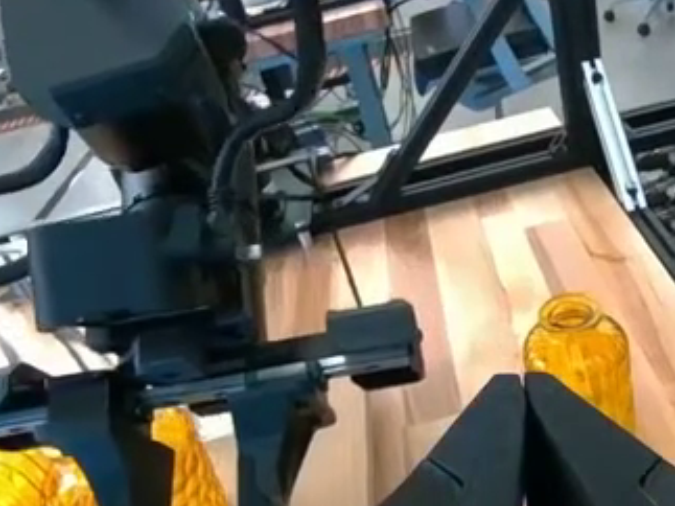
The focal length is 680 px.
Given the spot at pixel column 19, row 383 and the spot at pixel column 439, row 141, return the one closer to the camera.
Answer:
Pretty sure it's the spot at pixel column 19, row 383.
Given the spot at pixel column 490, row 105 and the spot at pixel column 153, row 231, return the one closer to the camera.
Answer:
Pretty sure it's the spot at pixel column 153, row 231.
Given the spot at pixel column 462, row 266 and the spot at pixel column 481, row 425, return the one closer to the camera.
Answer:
Pretty sure it's the spot at pixel column 481, row 425.
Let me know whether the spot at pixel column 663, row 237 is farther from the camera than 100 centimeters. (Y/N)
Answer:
N.
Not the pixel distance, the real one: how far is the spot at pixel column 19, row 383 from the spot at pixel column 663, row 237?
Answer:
Estimated: 48.0 centimeters.
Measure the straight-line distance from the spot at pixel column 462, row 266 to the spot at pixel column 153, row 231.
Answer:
About 41.1 centimeters, straight-line.
